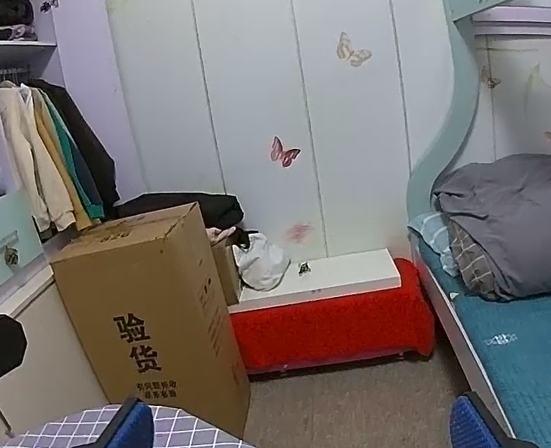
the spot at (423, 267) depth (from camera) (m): 1.69
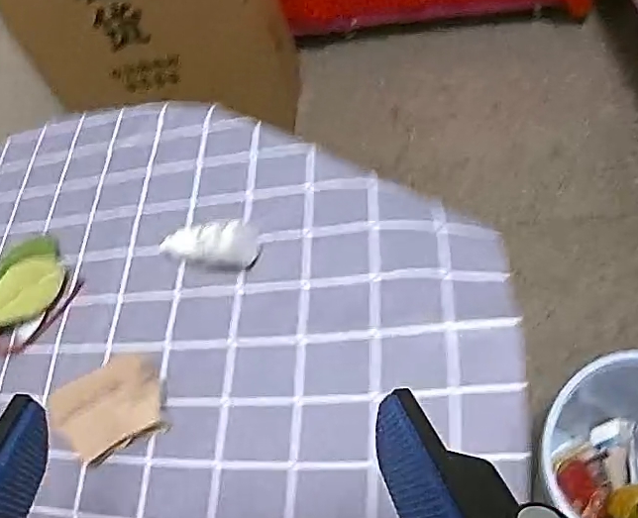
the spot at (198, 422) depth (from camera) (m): 0.30
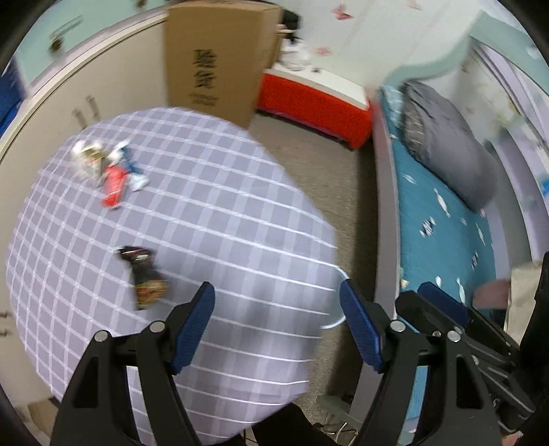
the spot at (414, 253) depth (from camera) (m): 0.69
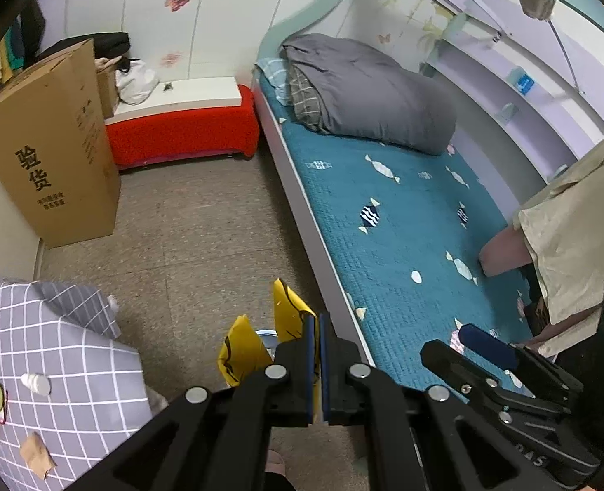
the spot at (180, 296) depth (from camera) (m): 0.90
